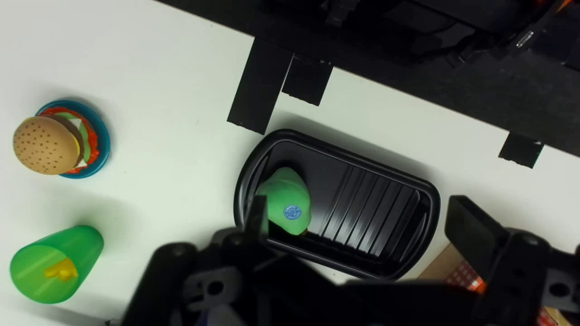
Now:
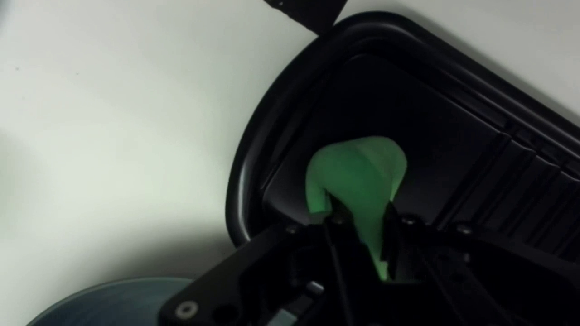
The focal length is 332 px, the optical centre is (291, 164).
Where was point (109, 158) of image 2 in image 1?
[175, 202]
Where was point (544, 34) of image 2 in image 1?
[360, 117]
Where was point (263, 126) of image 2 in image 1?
[243, 181]
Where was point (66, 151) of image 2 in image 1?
[154, 202]
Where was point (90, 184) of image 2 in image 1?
[167, 216]
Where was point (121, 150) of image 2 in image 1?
[180, 197]
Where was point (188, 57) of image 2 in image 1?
[204, 151]
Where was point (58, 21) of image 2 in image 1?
[141, 145]
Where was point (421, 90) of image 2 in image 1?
[311, 151]
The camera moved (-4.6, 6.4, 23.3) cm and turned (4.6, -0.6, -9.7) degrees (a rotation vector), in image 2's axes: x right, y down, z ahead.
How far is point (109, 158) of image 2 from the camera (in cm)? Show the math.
Match in image 1: (175, 202)
Lens distortion: small
With the camera's turn undone = (175, 202) rotated by (-4.6, 0.6, 9.7) degrees = (171, 209)
Disparity in x = 171 - 109 = 62 px
Pixels from centre = 171 - 291 = -120 px
Depth = (focal length * move right - pixels from centre * move ahead) / disparity = (332 * (-4.6) - (-120) * 23.3) / 62 = (-1527.2 - (-2796)) / 62 = 1268.8 / 62 = 20.5 cm
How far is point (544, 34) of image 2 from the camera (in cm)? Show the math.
Match in image 1: (360, 117)
Lens distortion: small
With the camera's turn undone = (360, 117) rotated by (-4.6, 0.6, 9.7) degrees = (368, 156)
Disparity in x = 368 - 544 = -176 px
Pixels from centre = 368 - 291 = 77 px
Depth = (focal length * move right - pixels from centre * move ahead) / disparity = (332 * (-4.6) - 77 * 23.3) / (-176) = (-1527.2 - 1794.1) / (-176) = -3321.3 / (-176) = 18.9 cm
